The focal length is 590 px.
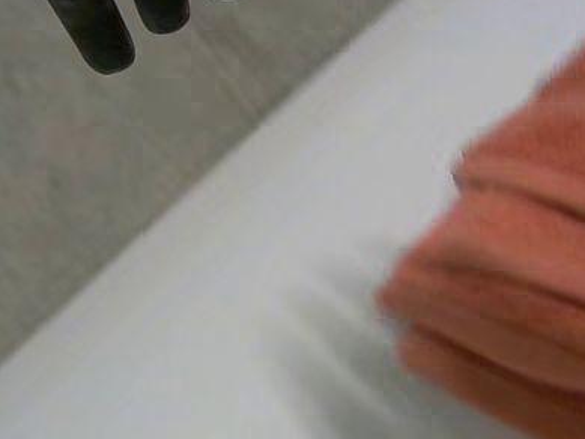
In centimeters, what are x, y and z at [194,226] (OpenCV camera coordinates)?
(-9.2, 0.6, 56.9)

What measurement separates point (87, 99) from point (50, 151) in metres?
0.065

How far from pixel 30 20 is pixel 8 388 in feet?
1.157

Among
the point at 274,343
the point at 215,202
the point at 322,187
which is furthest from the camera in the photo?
the point at 215,202

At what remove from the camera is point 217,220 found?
1.776ft

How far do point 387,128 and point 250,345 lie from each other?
7.75 inches

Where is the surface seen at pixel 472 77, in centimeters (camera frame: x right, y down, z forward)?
(12.9, -10.2, 41.2)

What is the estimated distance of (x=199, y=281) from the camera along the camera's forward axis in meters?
0.464

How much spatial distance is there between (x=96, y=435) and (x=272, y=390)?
14.7 cm

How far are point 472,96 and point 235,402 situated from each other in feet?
0.809

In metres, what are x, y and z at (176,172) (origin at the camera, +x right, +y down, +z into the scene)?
(-0.128, -0.053, 0.671)

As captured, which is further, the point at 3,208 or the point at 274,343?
the point at 3,208

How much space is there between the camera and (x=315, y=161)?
491 millimetres

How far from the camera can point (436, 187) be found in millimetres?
340

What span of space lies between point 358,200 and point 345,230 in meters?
0.027

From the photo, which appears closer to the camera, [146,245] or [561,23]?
[561,23]

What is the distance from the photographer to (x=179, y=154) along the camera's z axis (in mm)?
668

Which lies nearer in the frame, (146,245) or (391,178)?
(391,178)

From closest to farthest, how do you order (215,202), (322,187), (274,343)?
(274,343) < (322,187) < (215,202)

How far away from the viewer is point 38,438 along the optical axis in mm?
444

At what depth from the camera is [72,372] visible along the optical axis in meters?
0.496

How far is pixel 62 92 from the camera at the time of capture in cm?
61.2

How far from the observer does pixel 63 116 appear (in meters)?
0.618
